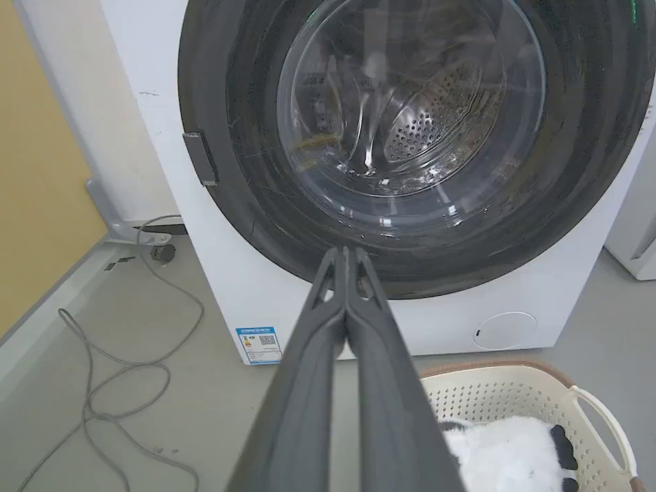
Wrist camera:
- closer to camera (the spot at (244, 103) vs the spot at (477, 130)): The spot at (244, 103)
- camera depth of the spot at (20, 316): 79.5 cm
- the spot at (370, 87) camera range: 39.3 cm
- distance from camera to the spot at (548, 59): 32.1 cm
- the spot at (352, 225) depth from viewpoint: 46.6 cm
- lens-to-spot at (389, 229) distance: 47.1 cm
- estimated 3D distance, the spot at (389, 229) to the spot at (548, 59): 27.2 cm
